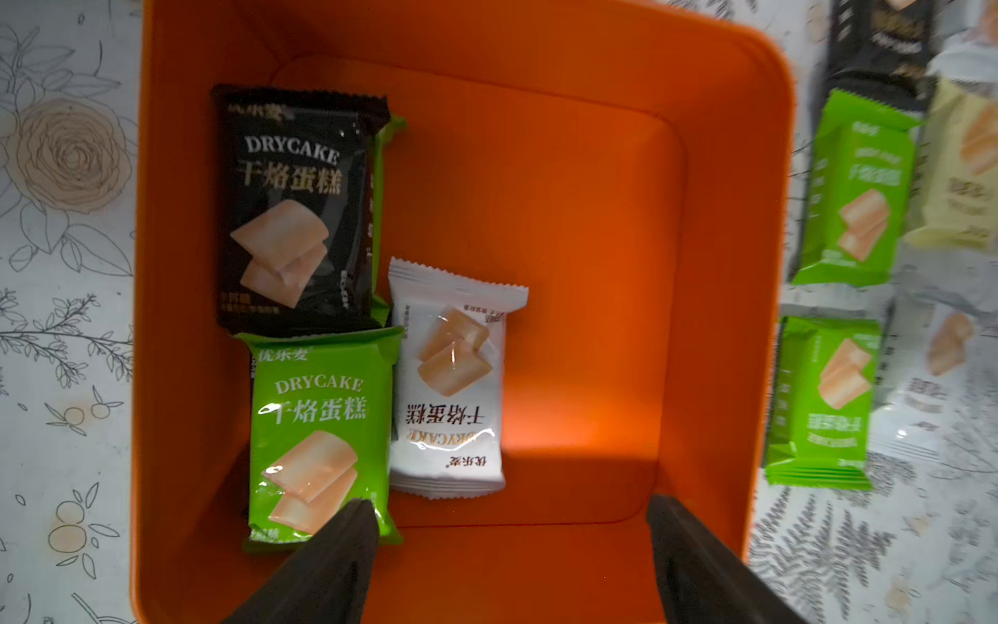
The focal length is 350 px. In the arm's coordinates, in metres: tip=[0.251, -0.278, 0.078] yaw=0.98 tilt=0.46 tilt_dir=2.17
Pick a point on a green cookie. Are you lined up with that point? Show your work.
Green cookie: pixel (320, 432)
Spot straight below the gripper: (482, 438)
Error right in the image ≈ -0.057 m
Error up in the image ≈ 0.011 m
Image right, in the arm's axes = (cos(yaw), sin(yaw)) = (cos(0.98), sin(0.98)) = (0.557, 0.830)
Image up, in the arm's axes = (-sin(yaw), cos(yaw)) = (-0.830, 0.557)
Move = error right × image right + error up × image up = -0.057 × (0.557, 0.830) + 0.011 × (-0.830, 0.557) = (-0.041, -0.041) m
Goal = tip + move = (0.251, -0.278) + (-0.041, -0.041) = (0.210, -0.319) m
Distance to move = √((-0.041)² + (-0.041)²) = 0.058 m
Lined up (within 0.02 m)? 0.058 ≥ 0.02, so no
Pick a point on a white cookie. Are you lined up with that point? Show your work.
White cookie: pixel (451, 378)
Spot straight below the gripper: (482, 438)
Error right in the image ≈ -0.013 m
Error up in the image ≈ 0.024 m
Image right, in the arm's axes = (cos(yaw), sin(yaw)) = (cos(0.98), sin(0.98)) = (0.557, 0.830)
Image up, in the arm's axes = (-sin(yaw), cos(yaw)) = (-0.830, 0.557)
Move = error right × image right + error up × image up = -0.013 × (0.557, 0.830) + 0.024 × (-0.830, 0.557) = (-0.027, 0.003) m
Goal = tip + move = (0.251, -0.278) + (-0.027, 0.003) = (0.224, -0.275) m
Distance to move = √((-0.027)² + 0.003²) = 0.027 m
Lined up (within 0.02 m)? 0.027 ≥ 0.02, so no
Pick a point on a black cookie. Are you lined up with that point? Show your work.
Black cookie: pixel (300, 210)
Spot straight below the gripper: (482, 438)
Error right in the image ≈ -0.062 m
Error up in the image ≈ 0.081 m
Image right, in the arm's axes = (cos(yaw), sin(yaw)) = (cos(0.98), sin(0.98)) = (0.557, 0.830)
Image up, in the arm's axes = (-sin(yaw), cos(yaw)) = (-0.830, 0.557)
Move = error right × image right + error up × image up = -0.062 × (0.557, 0.830) + 0.081 × (-0.830, 0.557) = (-0.102, -0.006) m
Goal = tip + move = (0.251, -0.278) + (-0.102, -0.006) = (0.149, -0.284) m
Distance to move = √((-0.102)² + (-0.006)²) = 0.102 m
Lined up (within 0.02 m)? 0.102 ≥ 0.02, so no
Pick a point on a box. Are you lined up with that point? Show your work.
Box: pixel (729, 270)
Spot straight below the gripper: (482, 438)
Error right in the image ≈ 0.099 m
Error up in the image ≈ 0.065 m
Image right, in the arm's axes = (cos(yaw), sin(yaw)) = (cos(0.98), sin(0.98)) = (0.557, 0.830)
Image up, in the arm's axes = (-sin(yaw), cos(yaw)) = (-0.830, 0.557)
Move = error right × image right + error up × image up = 0.099 × (0.557, 0.830) + 0.065 × (-0.830, 0.557) = (0.001, 0.118) m
Goal = tip + move = (0.251, -0.278) + (0.001, 0.118) = (0.252, -0.160) m
Distance to move = √(0.001² + 0.118²) = 0.118 m
Lined up (within 0.02 m)? 0.118 ≥ 0.02, so no
